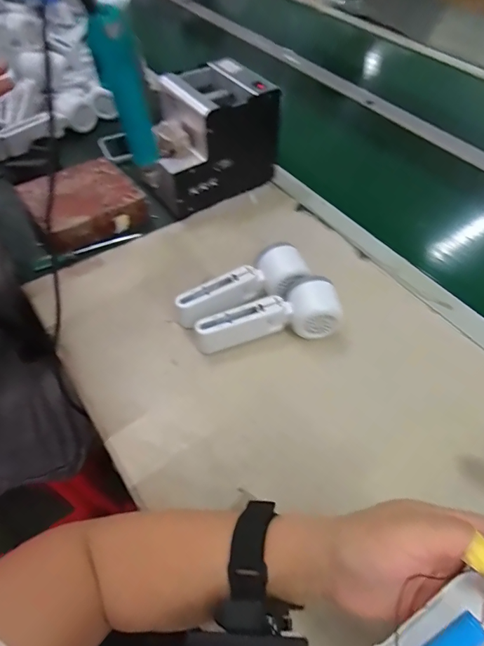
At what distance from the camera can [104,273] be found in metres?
0.53

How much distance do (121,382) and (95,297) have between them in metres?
0.13

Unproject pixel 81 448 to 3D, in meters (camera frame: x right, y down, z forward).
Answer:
(-0.227, 0.176, 0.564)

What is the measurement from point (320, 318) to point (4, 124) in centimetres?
63.9

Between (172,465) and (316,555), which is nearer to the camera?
(316,555)

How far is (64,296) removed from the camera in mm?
491

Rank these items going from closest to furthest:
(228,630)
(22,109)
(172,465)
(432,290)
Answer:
(228,630), (172,465), (432,290), (22,109)

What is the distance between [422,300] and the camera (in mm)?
510

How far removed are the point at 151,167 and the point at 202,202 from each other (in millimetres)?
110

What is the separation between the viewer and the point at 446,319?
48.6 cm

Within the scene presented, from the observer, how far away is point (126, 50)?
0.40 meters

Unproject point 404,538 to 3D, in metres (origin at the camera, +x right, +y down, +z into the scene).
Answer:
(0.094, 0.124, 0.231)

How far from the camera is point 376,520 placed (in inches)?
9.63

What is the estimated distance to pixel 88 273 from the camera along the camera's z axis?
0.53 meters

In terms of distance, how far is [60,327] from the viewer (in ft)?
1.50

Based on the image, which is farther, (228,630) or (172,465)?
(172,465)

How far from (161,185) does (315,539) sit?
461 mm

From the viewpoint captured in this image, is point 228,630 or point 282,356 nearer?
point 228,630

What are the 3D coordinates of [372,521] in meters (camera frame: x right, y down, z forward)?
(0.080, 0.122, 0.246)

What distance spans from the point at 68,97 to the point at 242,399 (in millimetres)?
617

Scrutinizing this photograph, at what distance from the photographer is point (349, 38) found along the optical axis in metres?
1.48

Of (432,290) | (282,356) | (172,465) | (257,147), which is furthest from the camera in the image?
(257,147)

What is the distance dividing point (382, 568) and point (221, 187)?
51.1 cm
